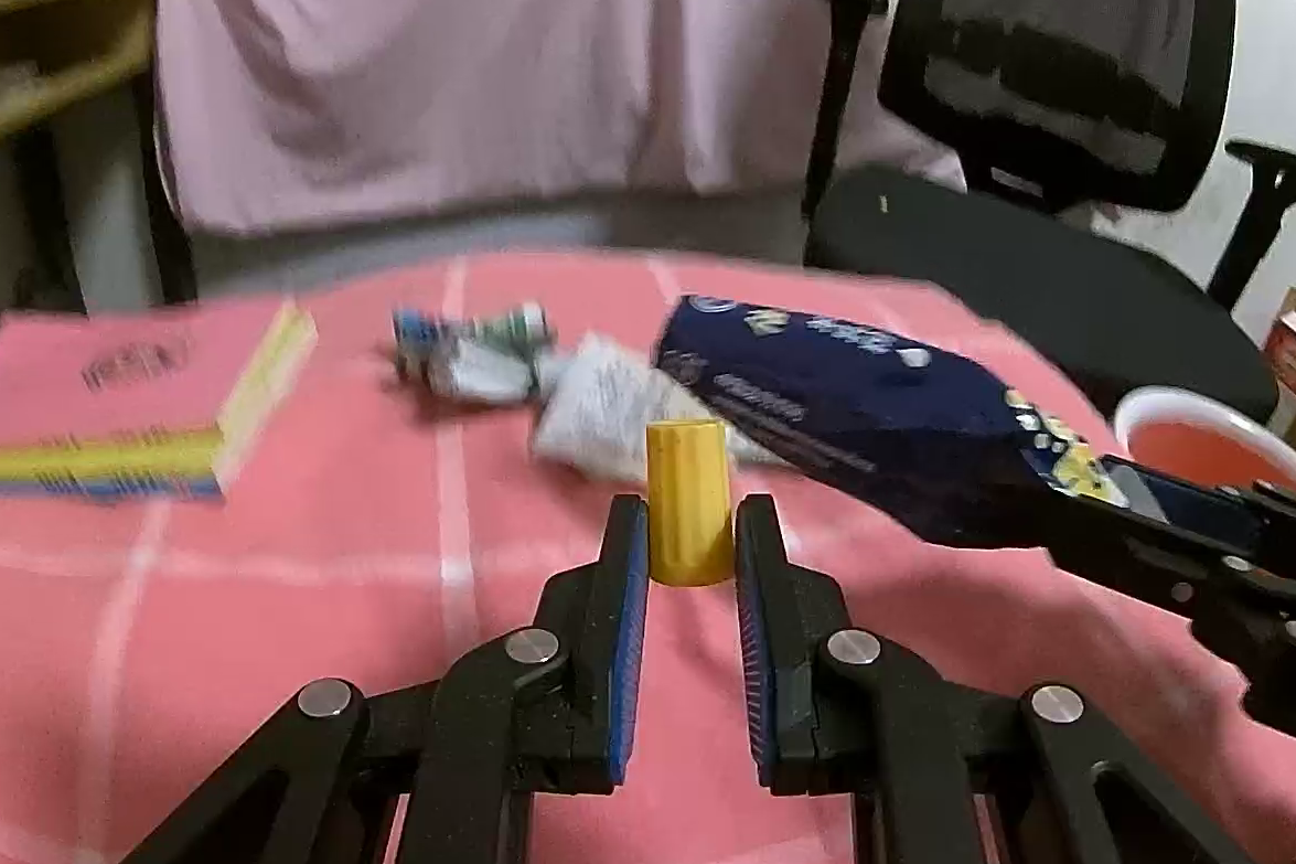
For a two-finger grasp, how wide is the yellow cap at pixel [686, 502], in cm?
1.4 cm
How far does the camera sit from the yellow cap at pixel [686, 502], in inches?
4.4 in
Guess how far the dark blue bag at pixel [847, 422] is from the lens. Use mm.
153 mm
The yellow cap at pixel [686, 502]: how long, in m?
0.029 m
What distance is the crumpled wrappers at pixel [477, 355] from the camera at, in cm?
22.7 cm
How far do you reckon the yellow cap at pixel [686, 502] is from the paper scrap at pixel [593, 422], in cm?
12.3 cm
